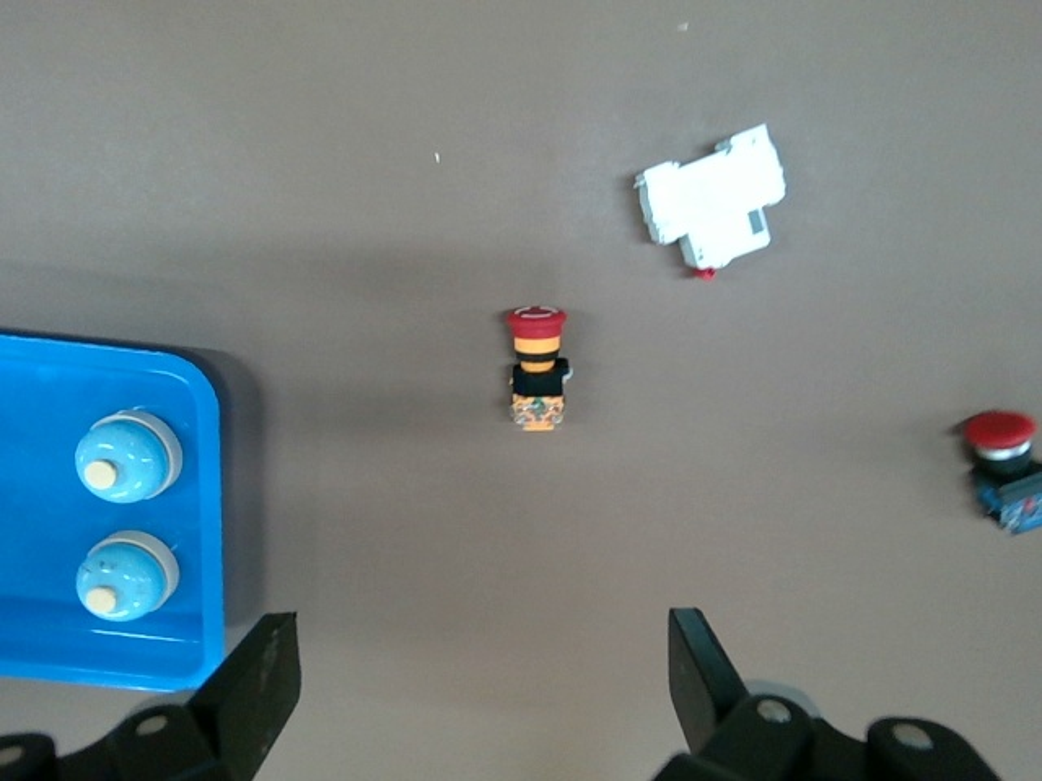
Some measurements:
Q1. Without touching the camera, which way should the white plastic breaker block @ (712, 199) be moved sideways so that it's centred horizontally in the frame?
A1. left

Q2. To reach the white plastic breaker block @ (712, 199), which way would the red-capped orange pushbutton switch need to slide across the image, right or left?
A2. right

Q3. Is the width of the white plastic breaker block @ (712, 199) under 12 cm? Yes or no?
A3. yes

Q4. Horizontally in the photo, is the path from the white plastic breaker block @ (712, 199) to the blue plastic tray @ (192, 487) to the right or to the left?
A4. left

Q5. Up or down: where is the red-capped orange pushbutton switch in the image relative to the white plastic breaker block @ (712, 199)?
A5. down

Q6. For reaching the blue plastic tray @ (192, 487), does the red-capped orange pushbutton switch go up or down in the picture?
A6. down

